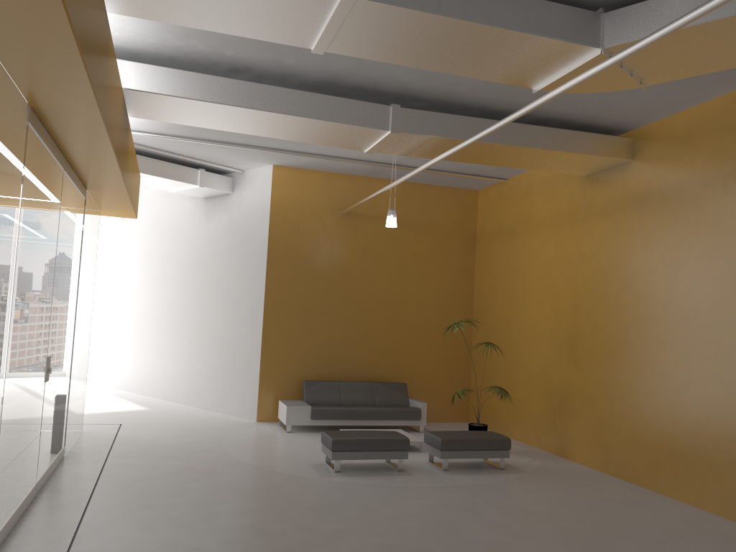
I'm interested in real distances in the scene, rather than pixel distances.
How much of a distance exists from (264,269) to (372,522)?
6.14 m

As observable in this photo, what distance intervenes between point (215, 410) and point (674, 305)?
803 cm

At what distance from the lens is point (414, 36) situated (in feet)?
16.6

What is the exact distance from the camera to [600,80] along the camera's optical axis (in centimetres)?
577

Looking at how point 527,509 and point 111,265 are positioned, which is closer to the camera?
point 527,509

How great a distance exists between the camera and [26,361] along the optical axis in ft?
17.4

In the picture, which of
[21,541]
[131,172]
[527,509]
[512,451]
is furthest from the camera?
[512,451]

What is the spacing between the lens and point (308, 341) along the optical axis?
11323 mm

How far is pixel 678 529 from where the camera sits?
6.11m

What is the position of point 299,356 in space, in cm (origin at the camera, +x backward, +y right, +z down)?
(-1126, -121, 143)

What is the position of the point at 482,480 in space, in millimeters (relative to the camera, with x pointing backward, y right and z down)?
(-7641, 1374, 2451)

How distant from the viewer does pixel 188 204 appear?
13.1m

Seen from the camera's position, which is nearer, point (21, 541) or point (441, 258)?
point (21, 541)

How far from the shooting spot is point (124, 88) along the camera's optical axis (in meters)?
6.46

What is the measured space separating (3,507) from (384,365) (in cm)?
751

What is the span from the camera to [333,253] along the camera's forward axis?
11546 mm

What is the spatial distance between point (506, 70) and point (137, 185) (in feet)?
20.7

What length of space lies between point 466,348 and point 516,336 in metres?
1.66

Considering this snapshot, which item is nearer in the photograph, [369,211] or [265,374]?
[265,374]

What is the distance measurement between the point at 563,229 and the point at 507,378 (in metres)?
2.82

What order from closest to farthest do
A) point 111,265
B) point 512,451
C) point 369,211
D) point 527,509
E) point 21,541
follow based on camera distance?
point 21,541 < point 527,509 < point 512,451 < point 369,211 < point 111,265

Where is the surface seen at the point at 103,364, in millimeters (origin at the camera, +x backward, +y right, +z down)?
(-15015, -6239, 2074)

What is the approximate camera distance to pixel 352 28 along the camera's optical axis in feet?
16.4
